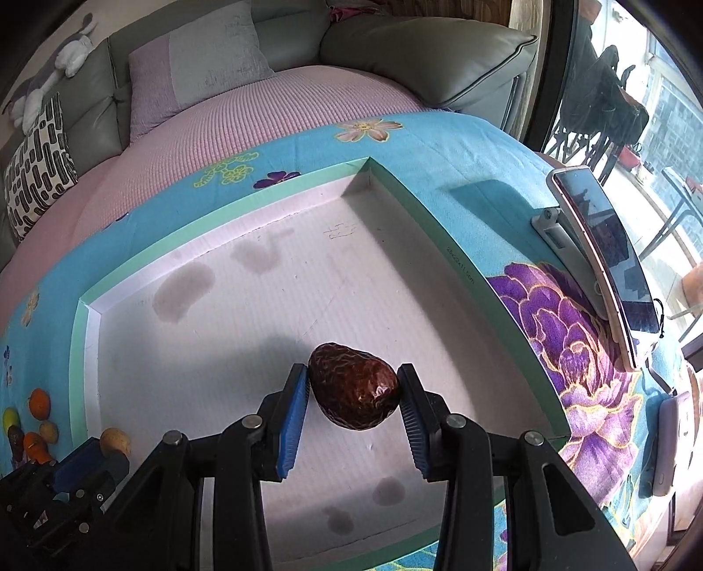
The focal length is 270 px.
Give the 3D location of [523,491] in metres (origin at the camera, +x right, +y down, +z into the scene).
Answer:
(0.048, 0.052, 0.048)

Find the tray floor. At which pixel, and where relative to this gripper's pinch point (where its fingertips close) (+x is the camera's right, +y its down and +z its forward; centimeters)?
[246, 332], offset (-6.6, -1.7, 2.9)

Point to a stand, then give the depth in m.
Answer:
(570,249), 0.169 m

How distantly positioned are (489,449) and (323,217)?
186 mm

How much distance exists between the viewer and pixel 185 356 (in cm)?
15.2

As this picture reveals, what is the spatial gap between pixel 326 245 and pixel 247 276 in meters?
0.060

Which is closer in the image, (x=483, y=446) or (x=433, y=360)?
(x=483, y=446)

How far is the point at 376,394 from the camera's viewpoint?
0.326 ft

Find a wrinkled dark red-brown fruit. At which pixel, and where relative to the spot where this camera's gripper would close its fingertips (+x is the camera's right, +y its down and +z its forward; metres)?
[354,385], offset (0.001, -0.004, -0.029)

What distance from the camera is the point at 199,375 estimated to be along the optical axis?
0.146 m

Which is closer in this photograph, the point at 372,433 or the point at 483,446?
the point at 483,446

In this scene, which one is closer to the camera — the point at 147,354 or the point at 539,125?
the point at 147,354

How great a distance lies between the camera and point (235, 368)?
0.147 meters

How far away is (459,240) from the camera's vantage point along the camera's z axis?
17.9cm

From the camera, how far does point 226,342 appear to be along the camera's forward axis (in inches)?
6.13

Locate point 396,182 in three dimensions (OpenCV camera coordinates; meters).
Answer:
(0.033, -0.085, 0.176)

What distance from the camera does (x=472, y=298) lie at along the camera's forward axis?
144 mm

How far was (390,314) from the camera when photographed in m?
0.157

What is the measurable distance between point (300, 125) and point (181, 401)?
14.38 inches

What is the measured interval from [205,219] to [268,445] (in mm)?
170
